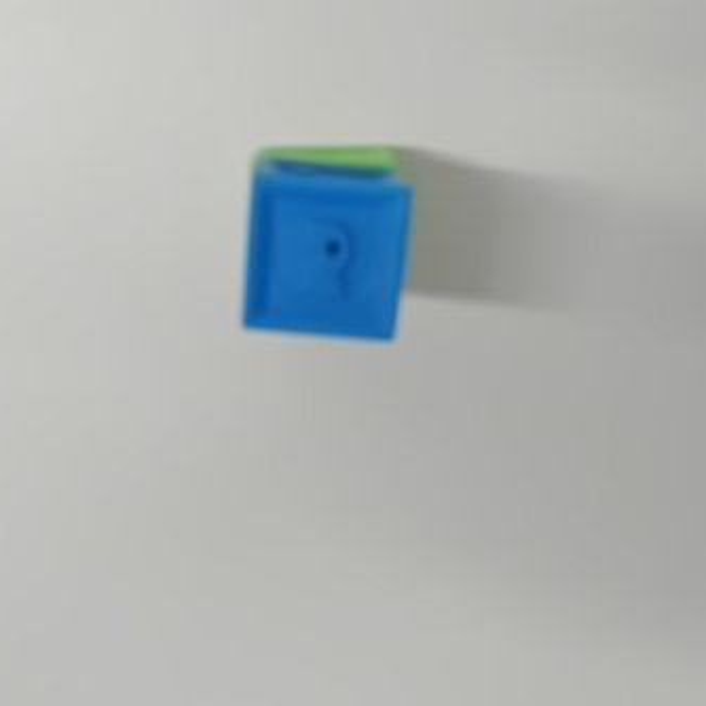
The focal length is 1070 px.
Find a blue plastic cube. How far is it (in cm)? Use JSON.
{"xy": [326, 223], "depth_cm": 35.6}
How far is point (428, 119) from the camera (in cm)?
44.3
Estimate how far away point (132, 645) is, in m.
0.510
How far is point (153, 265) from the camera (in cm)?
46.1
